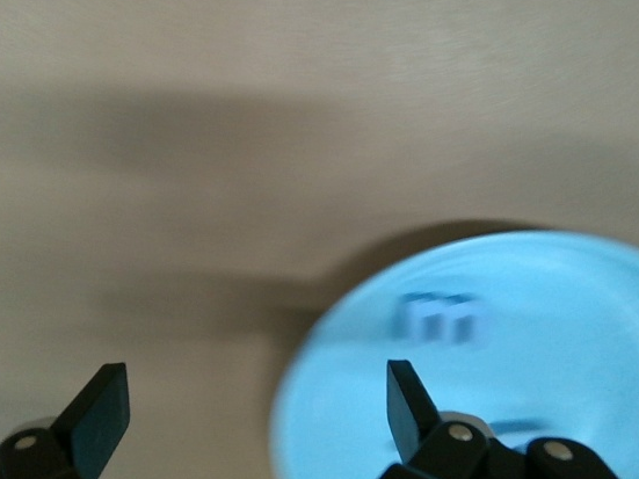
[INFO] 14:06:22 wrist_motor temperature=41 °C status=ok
- tcp to the blurred blue letter @ (x=441, y=318) along the approach axis, how far
- 3.7 cm
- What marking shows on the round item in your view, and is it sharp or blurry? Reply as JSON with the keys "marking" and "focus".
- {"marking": "m-shaped letter", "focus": "blurry"}
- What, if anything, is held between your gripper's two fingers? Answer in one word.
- Nothing
- Please report the left/right offset of the blurred blue letter @ (x=441, y=318) from the gripper.
- Right 8.0 cm
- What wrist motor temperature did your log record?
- 41 °C
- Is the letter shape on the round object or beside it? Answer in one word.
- On
